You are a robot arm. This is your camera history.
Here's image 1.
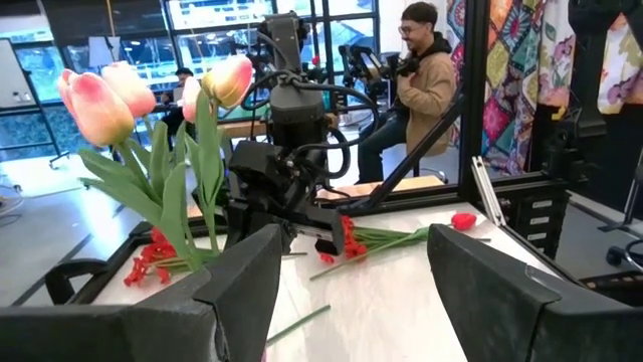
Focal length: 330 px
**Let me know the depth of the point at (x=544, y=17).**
Around 2.22 m.

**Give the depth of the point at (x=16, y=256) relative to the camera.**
Around 2.29 m.

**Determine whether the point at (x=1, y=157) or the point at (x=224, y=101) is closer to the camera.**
The point at (x=224, y=101).

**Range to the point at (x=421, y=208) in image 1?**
Around 0.70 m.

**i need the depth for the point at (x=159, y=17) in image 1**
Around 3.80 m.

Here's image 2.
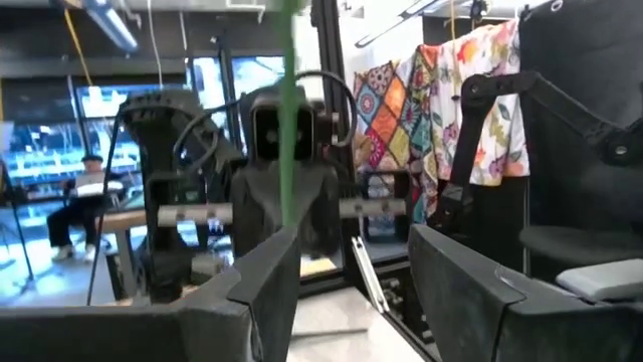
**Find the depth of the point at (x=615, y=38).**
Around 1.55 m.

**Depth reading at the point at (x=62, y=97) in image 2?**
Around 3.61 m.

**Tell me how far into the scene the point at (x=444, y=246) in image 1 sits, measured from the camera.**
Around 0.09 m.

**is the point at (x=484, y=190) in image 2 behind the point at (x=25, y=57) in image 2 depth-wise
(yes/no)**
No.

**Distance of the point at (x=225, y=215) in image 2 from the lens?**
Around 0.22 m.

